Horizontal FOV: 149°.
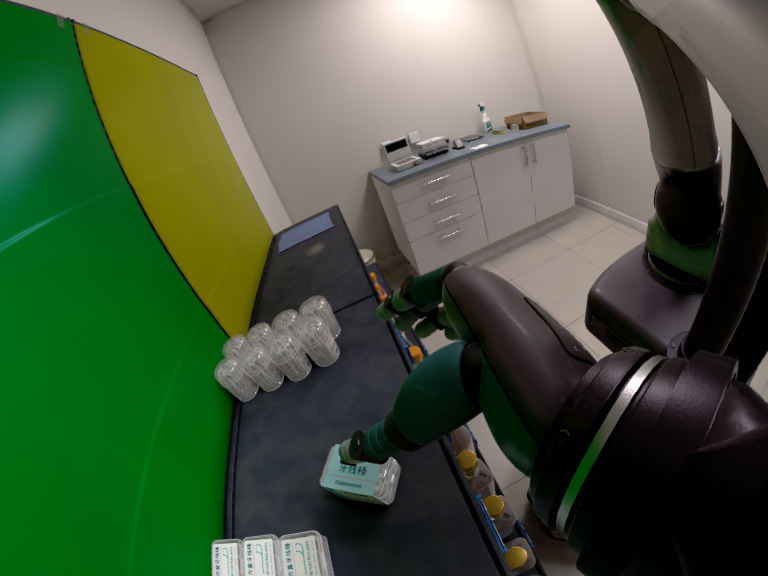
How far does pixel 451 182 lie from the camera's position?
1876mm

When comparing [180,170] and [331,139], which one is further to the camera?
[331,139]

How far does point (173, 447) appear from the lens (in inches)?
11.69

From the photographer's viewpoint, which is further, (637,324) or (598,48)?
(598,48)

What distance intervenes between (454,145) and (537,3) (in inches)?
66.50

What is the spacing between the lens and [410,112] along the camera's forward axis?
2098mm

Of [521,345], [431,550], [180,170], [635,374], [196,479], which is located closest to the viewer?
[635,374]

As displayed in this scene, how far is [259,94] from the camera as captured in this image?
5.745 ft

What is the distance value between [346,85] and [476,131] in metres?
1.192

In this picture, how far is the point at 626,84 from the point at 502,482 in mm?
2633

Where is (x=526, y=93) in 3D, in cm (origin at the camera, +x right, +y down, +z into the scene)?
(136.9, -186.8, 217.8)

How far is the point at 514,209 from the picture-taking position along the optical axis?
209.3 cm

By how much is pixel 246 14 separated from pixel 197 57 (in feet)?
2.567

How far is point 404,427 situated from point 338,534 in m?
0.289

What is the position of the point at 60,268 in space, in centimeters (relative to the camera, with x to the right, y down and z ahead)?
(-40.4, -2.4, 20.8)

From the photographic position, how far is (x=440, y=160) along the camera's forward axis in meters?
1.803

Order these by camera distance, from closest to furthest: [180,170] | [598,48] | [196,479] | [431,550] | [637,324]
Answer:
[431,550], [637,324], [196,479], [180,170], [598,48]

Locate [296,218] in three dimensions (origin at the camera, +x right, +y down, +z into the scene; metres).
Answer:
(-0.718, -0.570, 2.307)

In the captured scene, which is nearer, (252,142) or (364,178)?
(252,142)

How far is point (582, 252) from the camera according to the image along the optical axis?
1.932 m

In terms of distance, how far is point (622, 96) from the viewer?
135.4 centimetres

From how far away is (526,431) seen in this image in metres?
0.065

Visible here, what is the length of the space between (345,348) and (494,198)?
188.4cm
